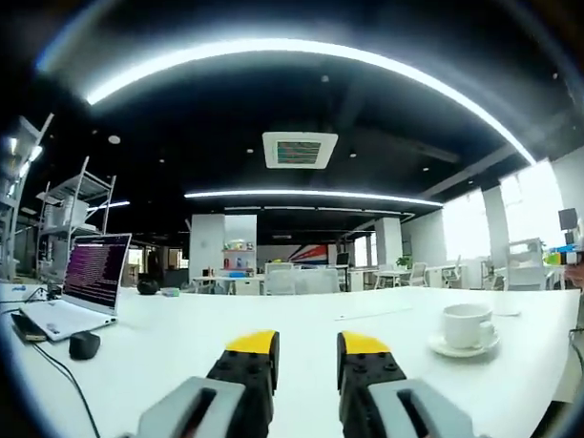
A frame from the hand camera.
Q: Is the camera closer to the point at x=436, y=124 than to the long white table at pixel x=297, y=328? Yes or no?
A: No.
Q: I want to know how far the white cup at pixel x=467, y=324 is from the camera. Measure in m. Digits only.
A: 0.18
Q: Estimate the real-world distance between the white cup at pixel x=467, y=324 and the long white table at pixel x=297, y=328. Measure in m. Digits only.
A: 0.40
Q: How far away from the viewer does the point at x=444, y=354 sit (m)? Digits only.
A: 0.20
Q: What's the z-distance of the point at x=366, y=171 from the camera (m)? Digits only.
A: 3.58
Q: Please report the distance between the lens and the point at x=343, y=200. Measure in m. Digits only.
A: 5.04
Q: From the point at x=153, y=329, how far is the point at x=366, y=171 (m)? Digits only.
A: 3.86
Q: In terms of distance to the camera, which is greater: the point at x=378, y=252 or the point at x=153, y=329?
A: point at x=378, y=252
